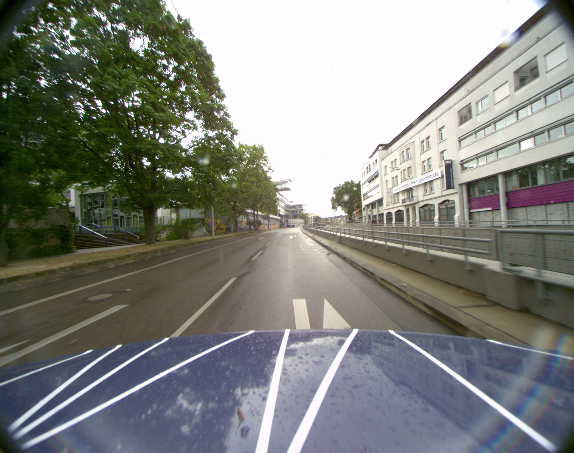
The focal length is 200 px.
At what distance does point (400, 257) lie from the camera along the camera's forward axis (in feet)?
19.2

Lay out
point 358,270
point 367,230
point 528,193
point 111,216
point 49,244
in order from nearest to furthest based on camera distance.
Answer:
point 358,270, point 49,244, point 528,193, point 367,230, point 111,216

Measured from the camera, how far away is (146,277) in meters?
7.11

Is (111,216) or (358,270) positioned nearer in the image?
(358,270)

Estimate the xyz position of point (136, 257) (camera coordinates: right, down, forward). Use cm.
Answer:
(-806, 153, 1073)

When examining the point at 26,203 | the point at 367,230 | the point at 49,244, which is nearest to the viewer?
the point at 26,203

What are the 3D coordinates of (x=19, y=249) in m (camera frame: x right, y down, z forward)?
(-17.12, 1.35, 12.85)

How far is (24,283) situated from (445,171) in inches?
1462

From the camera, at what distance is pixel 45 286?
6237 millimetres

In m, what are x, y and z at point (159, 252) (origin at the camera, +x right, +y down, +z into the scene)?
(-8.01, 1.48, 12.53)

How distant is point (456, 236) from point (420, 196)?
24.4 m

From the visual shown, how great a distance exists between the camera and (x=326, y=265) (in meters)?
7.75

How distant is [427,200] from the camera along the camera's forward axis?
3253 cm

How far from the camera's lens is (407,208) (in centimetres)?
3813

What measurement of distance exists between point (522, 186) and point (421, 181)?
435 inches

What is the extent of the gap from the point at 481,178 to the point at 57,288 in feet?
116

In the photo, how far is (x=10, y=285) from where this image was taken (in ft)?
19.3

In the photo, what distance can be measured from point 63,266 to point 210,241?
11784 mm

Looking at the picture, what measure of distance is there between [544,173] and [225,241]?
3092cm

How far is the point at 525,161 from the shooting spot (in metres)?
19.1

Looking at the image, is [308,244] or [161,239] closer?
[308,244]

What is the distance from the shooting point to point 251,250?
13378mm

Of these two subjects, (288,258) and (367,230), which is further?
(367,230)
